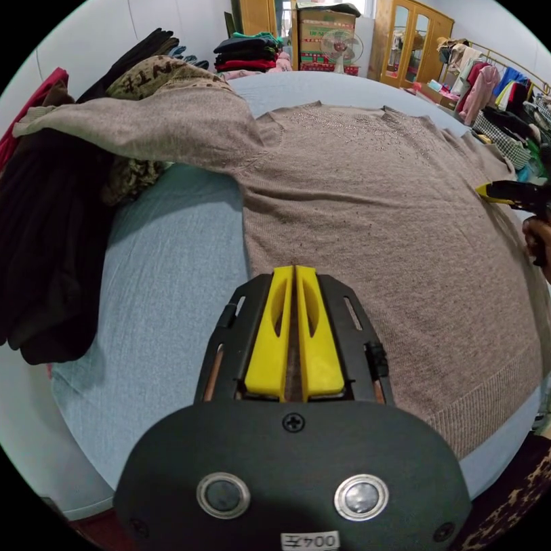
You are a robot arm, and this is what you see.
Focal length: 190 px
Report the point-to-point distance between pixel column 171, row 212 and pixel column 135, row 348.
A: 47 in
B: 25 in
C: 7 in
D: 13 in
C

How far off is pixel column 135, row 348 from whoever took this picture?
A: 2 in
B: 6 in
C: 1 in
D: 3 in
B

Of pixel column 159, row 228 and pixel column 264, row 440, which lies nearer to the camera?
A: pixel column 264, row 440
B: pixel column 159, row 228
A

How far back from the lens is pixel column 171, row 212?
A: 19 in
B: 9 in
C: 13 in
B

